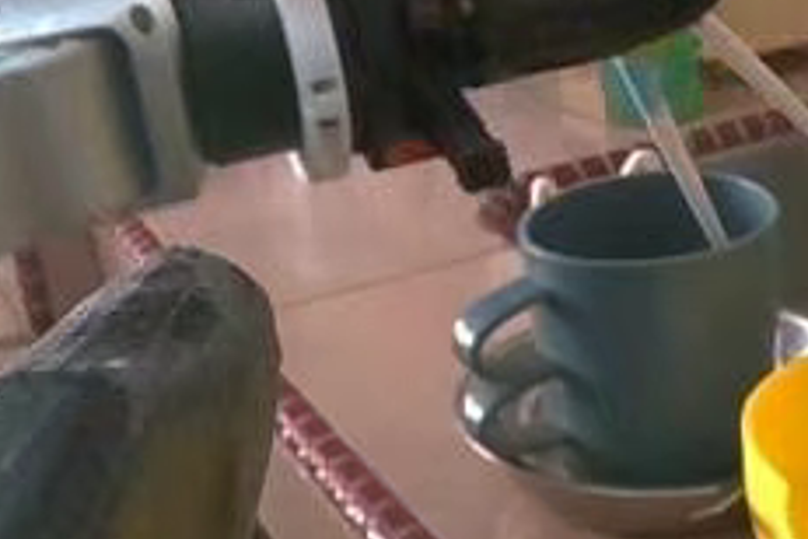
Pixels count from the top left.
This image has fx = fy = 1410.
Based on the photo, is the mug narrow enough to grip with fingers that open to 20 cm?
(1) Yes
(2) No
(1)
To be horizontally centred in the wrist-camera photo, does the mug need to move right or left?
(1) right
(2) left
(2)
